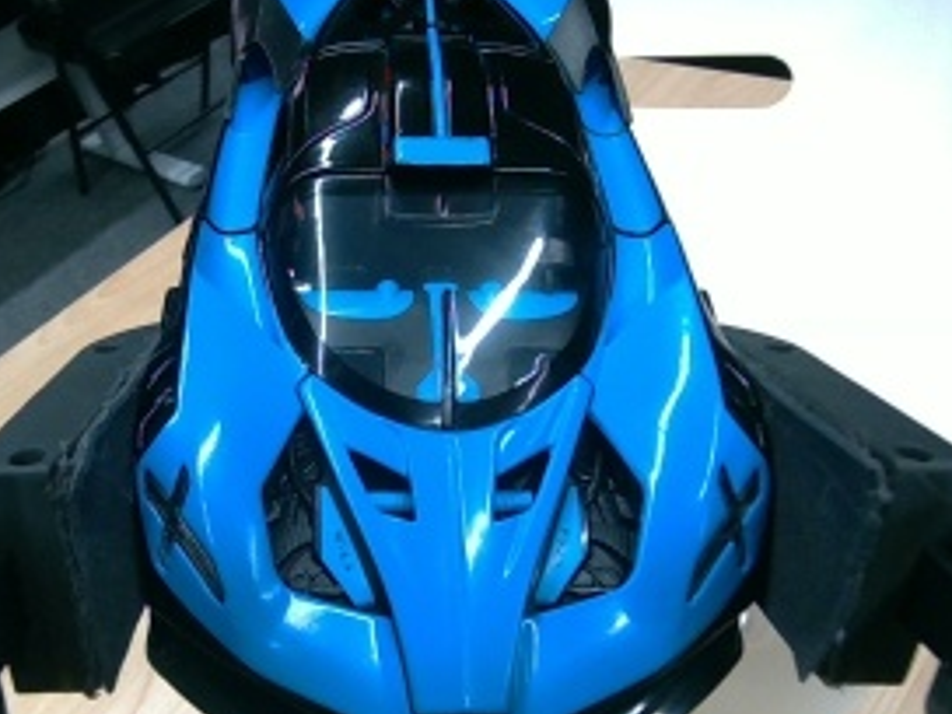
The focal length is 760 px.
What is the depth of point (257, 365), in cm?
8.3
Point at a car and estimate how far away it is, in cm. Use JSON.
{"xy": [456, 481], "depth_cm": 7.8}
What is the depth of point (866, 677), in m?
0.08
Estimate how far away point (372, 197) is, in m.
0.09
